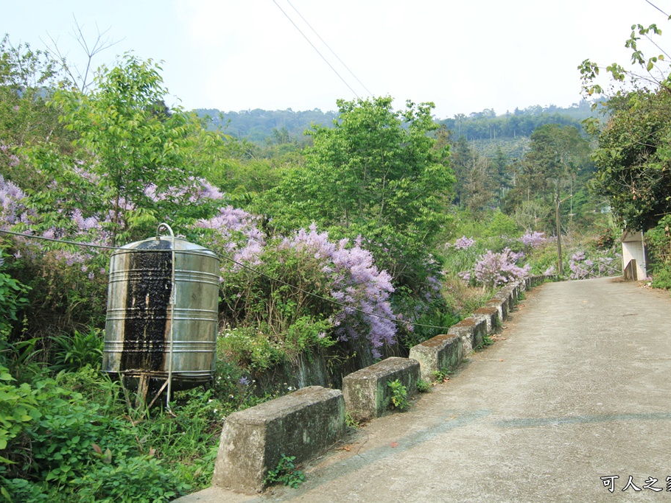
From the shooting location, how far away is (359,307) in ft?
34.1

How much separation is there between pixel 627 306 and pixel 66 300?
47.2 ft

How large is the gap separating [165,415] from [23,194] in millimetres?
5108

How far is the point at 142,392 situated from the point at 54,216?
3.10 metres

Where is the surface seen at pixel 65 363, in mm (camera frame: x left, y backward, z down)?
(2969, -6237, 1230)

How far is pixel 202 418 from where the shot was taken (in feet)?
18.8

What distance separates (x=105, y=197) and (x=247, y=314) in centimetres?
277

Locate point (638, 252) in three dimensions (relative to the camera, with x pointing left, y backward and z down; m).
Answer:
(-16.58, -30.49, 0.08)

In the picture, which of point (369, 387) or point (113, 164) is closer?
point (369, 387)

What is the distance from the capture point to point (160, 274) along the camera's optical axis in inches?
225

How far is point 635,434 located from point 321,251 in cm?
596

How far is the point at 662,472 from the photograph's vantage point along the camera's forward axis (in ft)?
13.8

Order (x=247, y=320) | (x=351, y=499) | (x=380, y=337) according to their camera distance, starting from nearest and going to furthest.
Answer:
(x=351, y=499) < (x=247, y=320) < (x=380, y=337)

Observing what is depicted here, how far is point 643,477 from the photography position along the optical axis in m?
4.09

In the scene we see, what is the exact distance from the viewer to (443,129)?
76.5 m

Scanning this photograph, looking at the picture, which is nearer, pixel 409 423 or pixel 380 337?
pixel 409 423

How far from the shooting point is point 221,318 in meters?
9.08

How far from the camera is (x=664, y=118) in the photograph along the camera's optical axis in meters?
16.9

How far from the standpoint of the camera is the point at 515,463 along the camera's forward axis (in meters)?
4.45

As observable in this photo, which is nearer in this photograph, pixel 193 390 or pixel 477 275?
pixel 193 390

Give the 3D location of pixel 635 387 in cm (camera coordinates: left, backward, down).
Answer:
(-374, -695, 169)

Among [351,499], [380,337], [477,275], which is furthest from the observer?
[477,275]

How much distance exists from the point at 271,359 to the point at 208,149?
3074 millimetres
